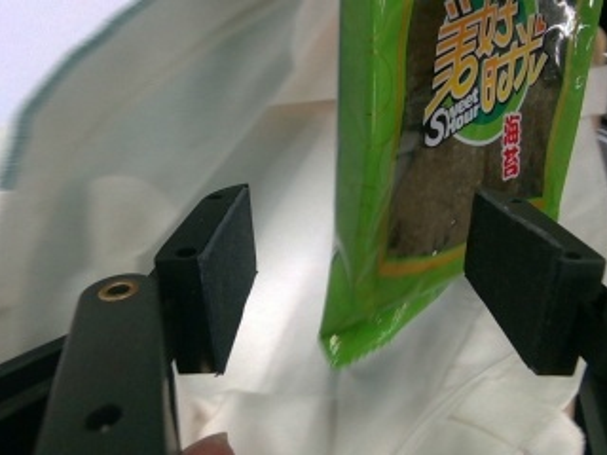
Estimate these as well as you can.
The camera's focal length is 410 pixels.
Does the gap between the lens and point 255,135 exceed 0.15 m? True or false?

true

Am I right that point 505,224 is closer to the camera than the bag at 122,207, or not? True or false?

true

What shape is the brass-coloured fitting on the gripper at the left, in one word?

Round

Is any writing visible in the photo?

Yes, there is printed writing visible.

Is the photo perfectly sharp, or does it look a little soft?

The photo looks a little soft, without crisp fine detail.

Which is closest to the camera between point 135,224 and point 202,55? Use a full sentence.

Weighing point 135,224 against point 202,55 for camera distance, the nearer is point 202,55.

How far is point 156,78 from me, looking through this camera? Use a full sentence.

The camera is separated from point 156,78 by 0.137 m.

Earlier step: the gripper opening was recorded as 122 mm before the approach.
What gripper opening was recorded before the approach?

122 mm

